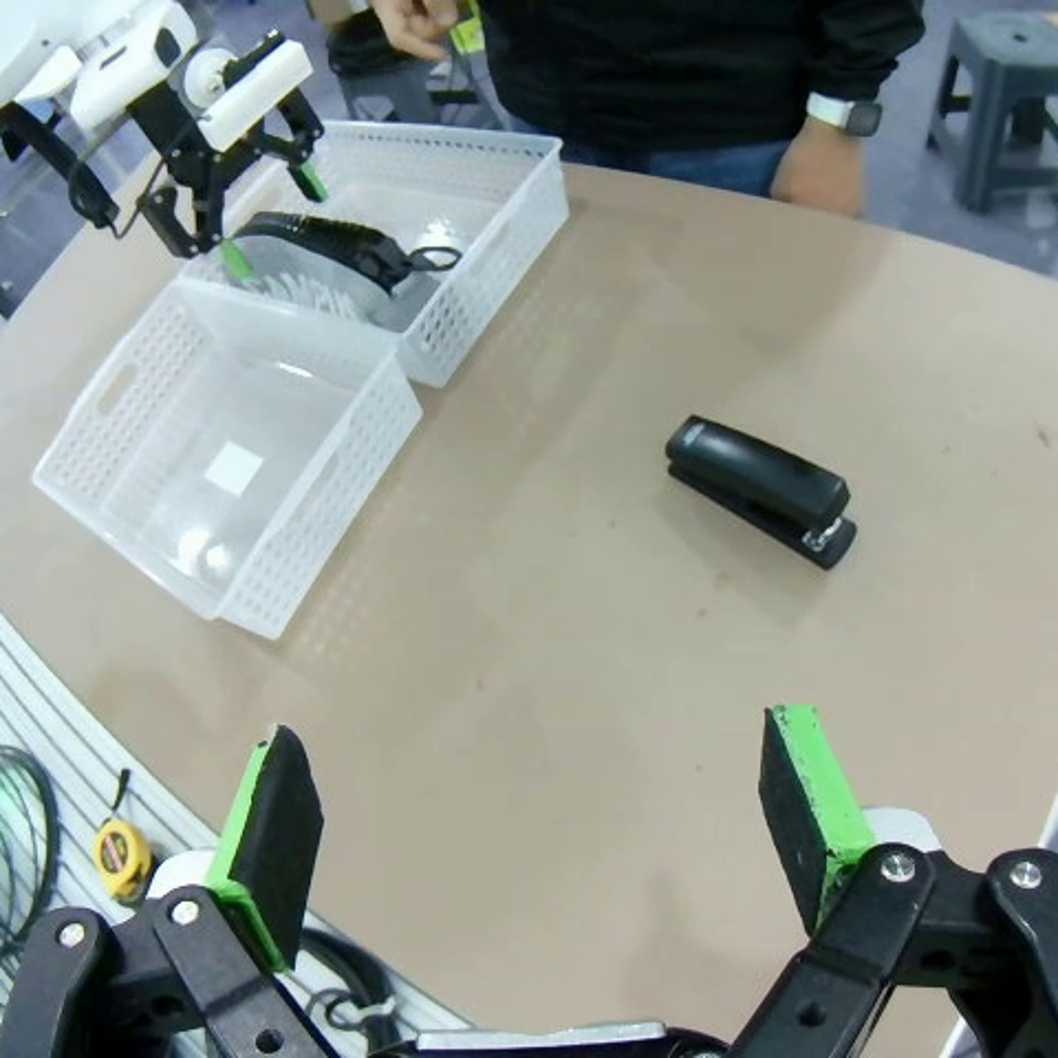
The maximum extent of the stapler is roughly 11.9 centimeters.
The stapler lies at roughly 42.7 centimeters from the camera.
